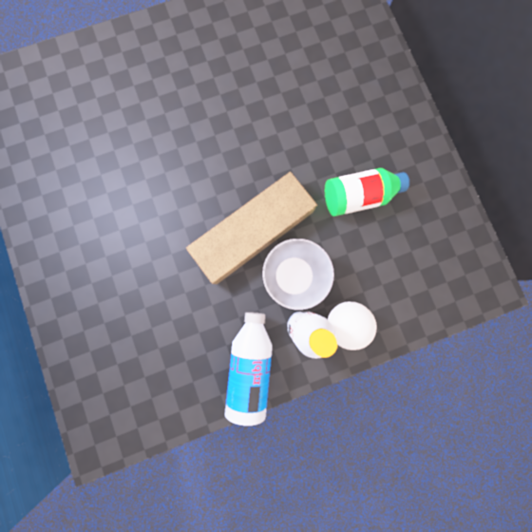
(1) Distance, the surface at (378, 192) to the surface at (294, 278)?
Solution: Around 18.5cm
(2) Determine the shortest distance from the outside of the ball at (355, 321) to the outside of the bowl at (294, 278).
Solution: Around 2.7cm
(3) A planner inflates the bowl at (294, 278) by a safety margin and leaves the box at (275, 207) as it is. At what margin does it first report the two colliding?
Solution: Around 1.7cm
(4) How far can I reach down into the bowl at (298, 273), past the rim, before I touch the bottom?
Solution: Around 4.8cm
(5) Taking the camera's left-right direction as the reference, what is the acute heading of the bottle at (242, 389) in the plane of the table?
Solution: Around 84°
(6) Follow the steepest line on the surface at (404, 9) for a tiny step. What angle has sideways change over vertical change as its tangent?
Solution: Around 0°
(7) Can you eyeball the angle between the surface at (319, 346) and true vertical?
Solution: Around 90°
